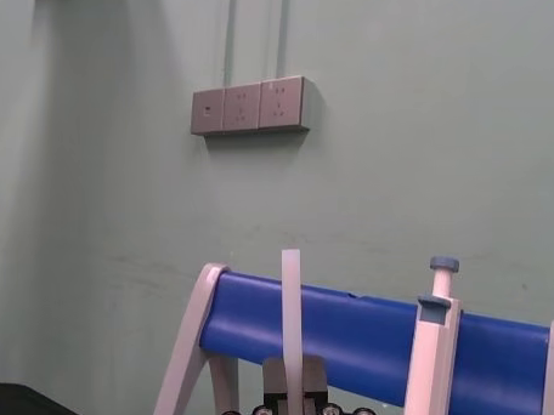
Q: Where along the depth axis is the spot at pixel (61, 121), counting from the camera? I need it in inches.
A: about 52.4 in
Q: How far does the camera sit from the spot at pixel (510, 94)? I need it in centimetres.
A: about 65.7 cm
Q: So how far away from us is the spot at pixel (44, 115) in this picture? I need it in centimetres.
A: about 139.0 cm
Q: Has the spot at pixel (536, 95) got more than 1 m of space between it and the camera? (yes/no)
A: no
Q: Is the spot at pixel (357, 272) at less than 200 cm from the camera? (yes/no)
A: yes
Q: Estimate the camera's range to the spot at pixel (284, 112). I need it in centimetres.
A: about 83.2 cm
